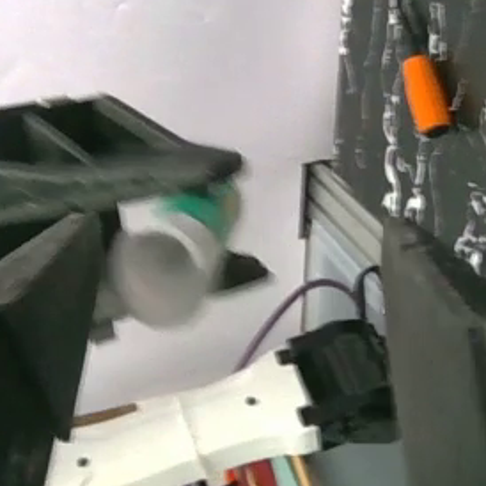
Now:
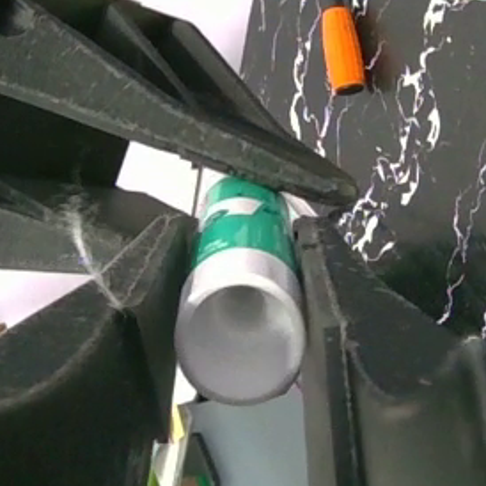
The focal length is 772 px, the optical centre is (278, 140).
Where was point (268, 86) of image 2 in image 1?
[363, 144]
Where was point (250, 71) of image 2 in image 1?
[344, 134]
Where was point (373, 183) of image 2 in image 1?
[469, 219]
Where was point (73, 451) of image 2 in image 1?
on the gripper
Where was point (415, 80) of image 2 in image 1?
out of view
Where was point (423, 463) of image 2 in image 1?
on the gripper
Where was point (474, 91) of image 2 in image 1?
out of view
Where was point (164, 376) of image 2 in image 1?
on the gripper
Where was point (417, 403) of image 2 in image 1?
on the gripper
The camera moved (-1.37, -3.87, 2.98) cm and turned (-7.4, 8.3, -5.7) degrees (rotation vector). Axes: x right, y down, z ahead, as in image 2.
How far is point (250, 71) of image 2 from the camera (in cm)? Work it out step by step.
In image 1: (344, 134)
Lens distortion: small
With the camera's turn undone = (344, 134) rotated by (7.4, -8.3, 5.7) degrees = (237, 35)
Disparity in y = 35 - 71 = -36 px
Pixels from centre = 35 - 140 = -105 px
Depth = (focal length · move down - pixels from centre · move ahead) / disparity = (772 · (-3.87) - (-105) · 2.98) / (-36) = (-2987.64 - (-312.9)) / (-36) = -2674.74 / (-36) = 74.3 cm
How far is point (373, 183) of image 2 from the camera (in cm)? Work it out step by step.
In image 1: (469, 219)
Lens distortion: small
With the camera's turn undone = (469, 219) rotated by (7.4, -8.3, 5.7) degrees = (349, 131)
Disparity in y = 131 - 183 = -52 px
Pixels from centre = 131 - 140 = -9 px
Depth = (focal length · move down - pixels from centre · move ahead) / disparity = (772 · (-3.87) - (-9) · 2.98) / (-52) = (-2987.64 - (-26.82)) / (-52) = -2960.82 / (-52) = 56.9 cm
